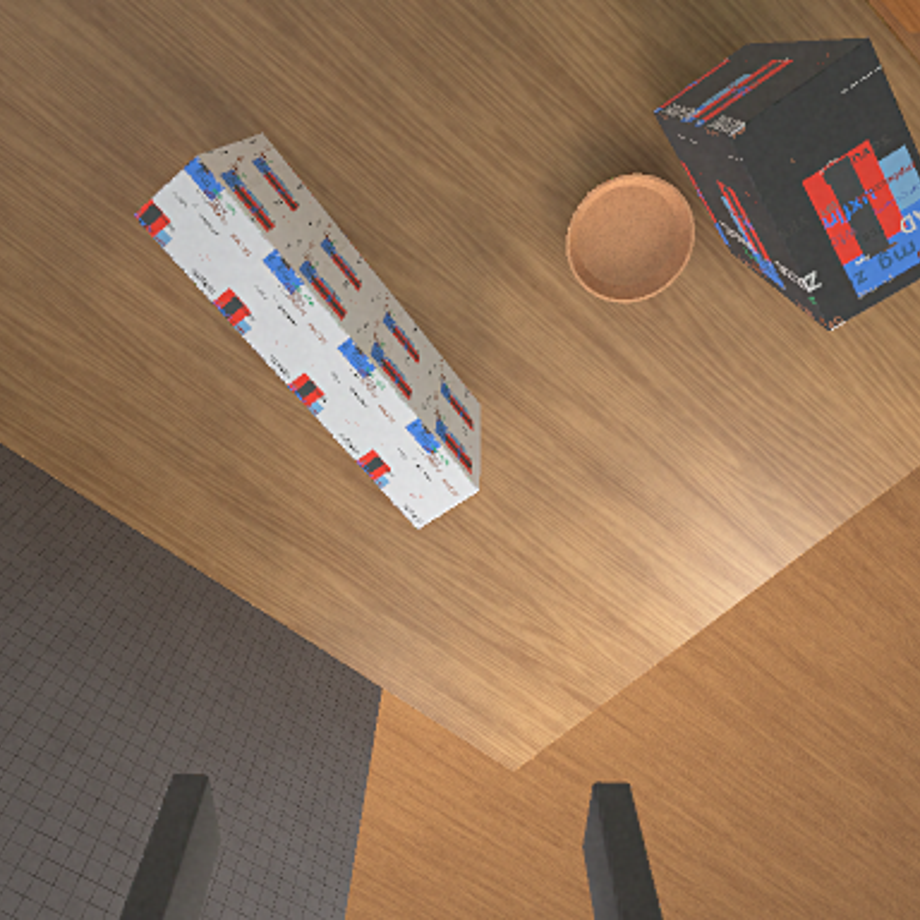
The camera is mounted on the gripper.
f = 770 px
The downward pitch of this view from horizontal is 62°.
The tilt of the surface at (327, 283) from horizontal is 90°.
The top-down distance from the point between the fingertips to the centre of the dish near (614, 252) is 0.101 metres.
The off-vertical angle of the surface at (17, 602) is 0°.
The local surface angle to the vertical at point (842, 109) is 90°.
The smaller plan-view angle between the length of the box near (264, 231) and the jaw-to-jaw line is 52°.
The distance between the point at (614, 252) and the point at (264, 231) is 0.211 metres.
